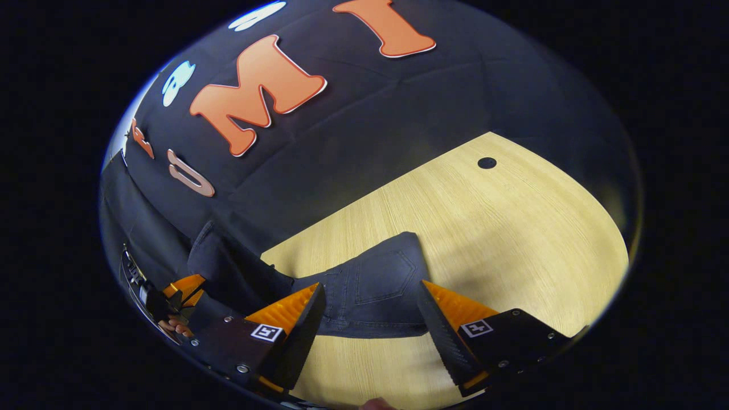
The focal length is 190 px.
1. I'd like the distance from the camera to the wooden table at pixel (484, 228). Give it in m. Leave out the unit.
0.296
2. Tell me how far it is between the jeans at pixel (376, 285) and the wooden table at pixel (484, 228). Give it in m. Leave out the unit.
0.238
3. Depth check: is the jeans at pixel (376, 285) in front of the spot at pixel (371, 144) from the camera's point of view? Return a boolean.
true
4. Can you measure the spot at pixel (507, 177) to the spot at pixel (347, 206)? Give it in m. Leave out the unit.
0.516
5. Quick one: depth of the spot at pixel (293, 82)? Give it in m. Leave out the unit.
0.312
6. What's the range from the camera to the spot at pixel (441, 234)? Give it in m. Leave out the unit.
0.349
